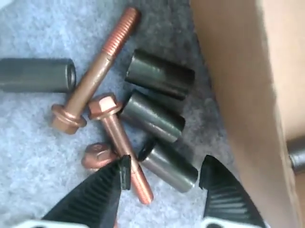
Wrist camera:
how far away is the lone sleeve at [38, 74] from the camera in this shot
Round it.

11 cm

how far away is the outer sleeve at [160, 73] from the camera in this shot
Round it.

12 cm

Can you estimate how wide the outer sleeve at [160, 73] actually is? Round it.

2 cm

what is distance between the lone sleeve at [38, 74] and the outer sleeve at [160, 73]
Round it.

6 cm

